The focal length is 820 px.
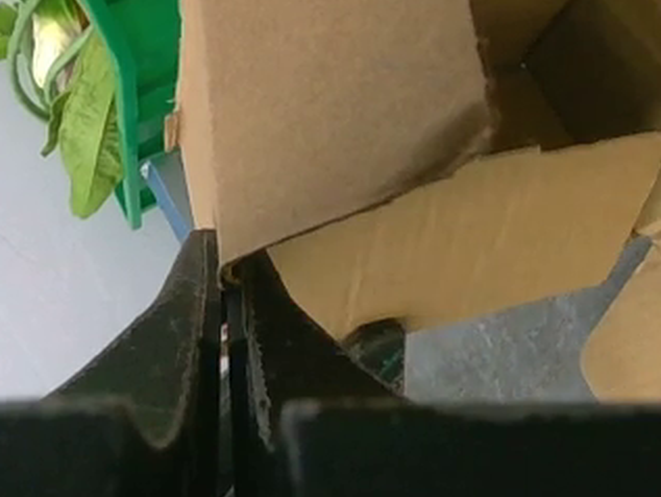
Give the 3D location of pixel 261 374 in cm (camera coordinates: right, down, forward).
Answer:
(-0.7, 1.3, 8.7)

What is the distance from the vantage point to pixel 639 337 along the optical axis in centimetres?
24.7

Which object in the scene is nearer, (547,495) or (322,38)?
(547,495)

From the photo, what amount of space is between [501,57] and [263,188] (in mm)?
140

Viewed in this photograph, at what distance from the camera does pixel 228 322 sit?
0.11 meters

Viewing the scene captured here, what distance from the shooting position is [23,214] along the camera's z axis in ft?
2.80

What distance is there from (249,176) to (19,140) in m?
0.84

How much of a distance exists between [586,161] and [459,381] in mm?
221

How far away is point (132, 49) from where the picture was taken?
478mm

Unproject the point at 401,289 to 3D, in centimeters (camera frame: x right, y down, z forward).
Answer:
(1.5, 0.9, 18.4)

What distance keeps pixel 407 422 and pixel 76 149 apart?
64.2 cm

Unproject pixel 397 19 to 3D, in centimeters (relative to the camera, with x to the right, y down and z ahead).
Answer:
(0.8, -2.6, 9.3)

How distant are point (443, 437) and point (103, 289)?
2.786ft

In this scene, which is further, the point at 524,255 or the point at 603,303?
the point at 603,303

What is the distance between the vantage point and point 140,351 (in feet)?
0.31

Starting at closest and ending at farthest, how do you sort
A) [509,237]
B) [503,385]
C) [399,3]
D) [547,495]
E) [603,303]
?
[547,495]
[399,3]
[509,237]
[603,303]
[503,385]

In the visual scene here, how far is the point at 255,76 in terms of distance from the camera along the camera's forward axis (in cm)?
10.9

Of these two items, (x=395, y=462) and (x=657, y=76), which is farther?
(x=657, y=76)

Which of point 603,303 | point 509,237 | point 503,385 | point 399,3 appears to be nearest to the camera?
point 399,3

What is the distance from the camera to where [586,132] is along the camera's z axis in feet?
0.73

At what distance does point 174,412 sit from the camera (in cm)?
7.6

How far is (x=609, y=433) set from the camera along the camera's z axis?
3.6 cm

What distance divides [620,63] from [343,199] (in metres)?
0.13
